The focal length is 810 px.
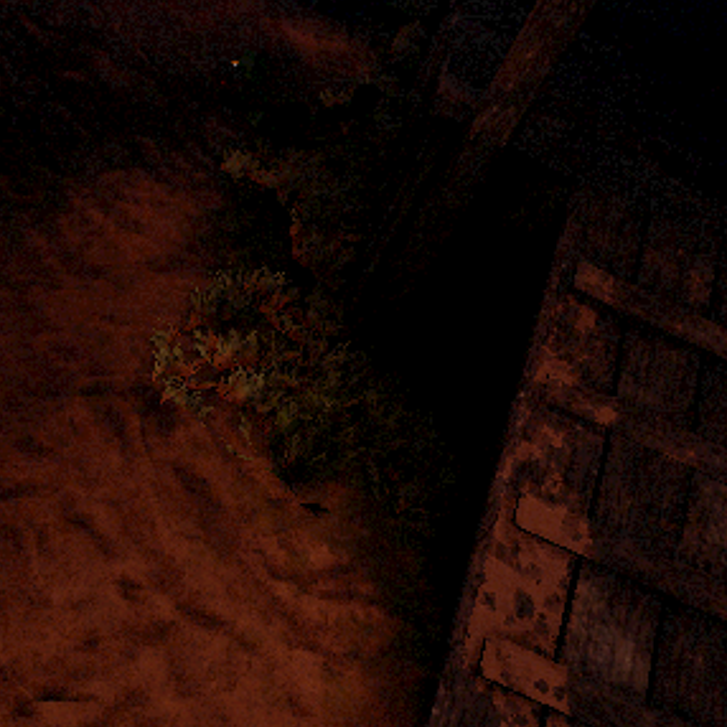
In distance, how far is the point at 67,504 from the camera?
87.1 inches

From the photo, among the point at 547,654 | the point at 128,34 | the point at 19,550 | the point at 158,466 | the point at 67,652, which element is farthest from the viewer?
the point at 128,34

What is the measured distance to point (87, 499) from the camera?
2.26m

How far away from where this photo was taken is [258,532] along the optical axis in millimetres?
2462

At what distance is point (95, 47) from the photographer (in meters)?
4.67

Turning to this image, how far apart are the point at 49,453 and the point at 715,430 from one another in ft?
6.81

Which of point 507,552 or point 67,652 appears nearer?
point 67,652

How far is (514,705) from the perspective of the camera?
83.0 inches

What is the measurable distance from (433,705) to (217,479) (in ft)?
3.11

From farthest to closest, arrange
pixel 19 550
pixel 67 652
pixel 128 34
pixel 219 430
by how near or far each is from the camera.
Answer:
pixel 128 34 → pixel 219 430 → pixel 19 550 → pixel 67 652

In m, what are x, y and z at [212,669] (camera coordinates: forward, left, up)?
(2.03, 0.40, -0.81)

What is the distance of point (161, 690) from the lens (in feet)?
6.28

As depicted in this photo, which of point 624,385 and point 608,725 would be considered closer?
point 608,725

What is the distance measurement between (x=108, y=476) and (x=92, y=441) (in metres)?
0.14

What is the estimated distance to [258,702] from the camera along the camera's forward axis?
2023 millimetres

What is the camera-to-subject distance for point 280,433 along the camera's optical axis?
9.35 feet

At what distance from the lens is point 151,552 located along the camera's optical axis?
87.7 inches

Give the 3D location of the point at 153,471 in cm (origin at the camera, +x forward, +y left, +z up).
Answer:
(244, 66, -34)

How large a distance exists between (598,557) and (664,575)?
21 centimetres

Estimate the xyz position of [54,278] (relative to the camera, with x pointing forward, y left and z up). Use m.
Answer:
(2.95, 1.17, 0.31)

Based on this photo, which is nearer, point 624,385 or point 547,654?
point 547,654

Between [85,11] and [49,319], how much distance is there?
10.1ft

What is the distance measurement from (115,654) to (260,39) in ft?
16.4
